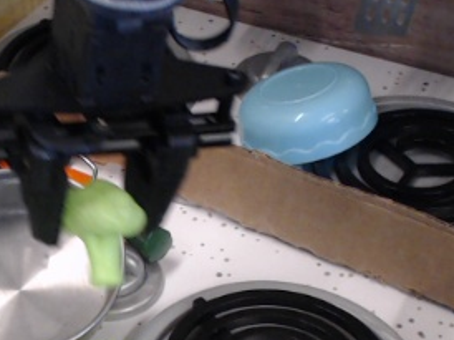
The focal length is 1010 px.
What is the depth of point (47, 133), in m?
0.357
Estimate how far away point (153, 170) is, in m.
0.377
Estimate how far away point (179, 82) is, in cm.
36.2
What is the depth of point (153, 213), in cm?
39.3
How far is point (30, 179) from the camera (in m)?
0.362
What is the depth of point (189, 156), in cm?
37.3
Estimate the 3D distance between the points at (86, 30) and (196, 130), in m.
0.070
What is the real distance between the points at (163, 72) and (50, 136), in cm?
4.8
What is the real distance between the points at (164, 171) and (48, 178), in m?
0.044
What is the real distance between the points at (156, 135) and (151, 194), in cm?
2.5
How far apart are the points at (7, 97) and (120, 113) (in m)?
0.039
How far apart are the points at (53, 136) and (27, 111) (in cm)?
1.9
